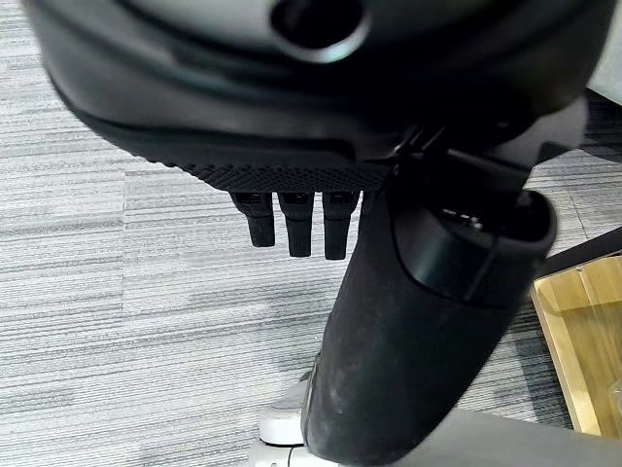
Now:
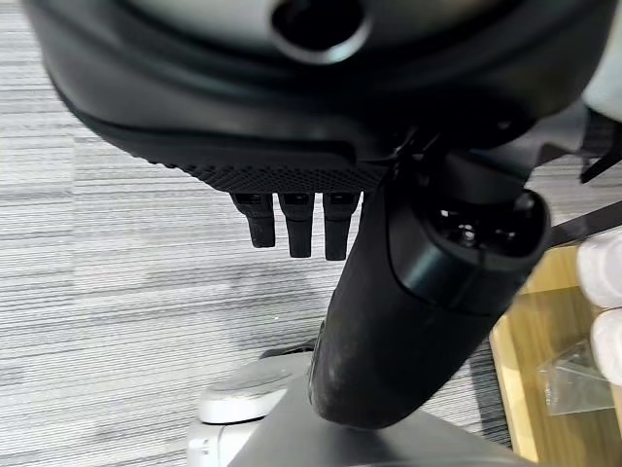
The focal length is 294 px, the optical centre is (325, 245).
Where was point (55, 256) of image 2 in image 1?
[106, 280]
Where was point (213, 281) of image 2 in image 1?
[252, 301]
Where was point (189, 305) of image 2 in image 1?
[229, 326]
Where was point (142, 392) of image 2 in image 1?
[185, 414]
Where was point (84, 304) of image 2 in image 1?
[131, 326]
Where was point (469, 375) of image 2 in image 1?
[529, 399]
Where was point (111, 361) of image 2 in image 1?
[156, 383]
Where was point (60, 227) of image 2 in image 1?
[112, 253]
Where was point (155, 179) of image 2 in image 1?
[198, 206]
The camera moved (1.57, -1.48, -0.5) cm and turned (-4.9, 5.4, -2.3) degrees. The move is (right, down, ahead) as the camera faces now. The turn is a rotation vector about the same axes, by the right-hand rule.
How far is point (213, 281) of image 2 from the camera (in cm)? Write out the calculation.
Same point in image 1: (252, 301)
Lens distortion: small
Without the rotation = (252, 301) rotated by (4.9, -5.4, 2.3) degrees = (221, 273)
Disparity in x = 221 - 213 = 8 px, too small to triangulate
Estimated depth ≈ 51.1 cm
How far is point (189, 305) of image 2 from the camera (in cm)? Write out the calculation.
Same point in image 1: (229, 326)
Lens distortion: small
Without the rotation = (229, 326) rotated by (4.9, -5.4, 2.3) degrees = (197, 297)
Disparity in x = 197 - 189 = 8 px, too small to triangulate
Estimated depth ≈ 49.5 cm
